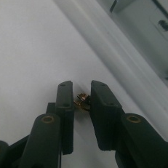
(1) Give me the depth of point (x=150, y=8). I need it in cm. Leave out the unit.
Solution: 8.3
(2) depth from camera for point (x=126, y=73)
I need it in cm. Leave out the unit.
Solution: 11.8
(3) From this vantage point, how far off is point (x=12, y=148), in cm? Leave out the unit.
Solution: 5.8
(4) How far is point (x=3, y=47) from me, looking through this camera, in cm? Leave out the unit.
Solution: 10.7
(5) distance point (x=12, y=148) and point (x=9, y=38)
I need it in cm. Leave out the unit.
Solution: 8.1
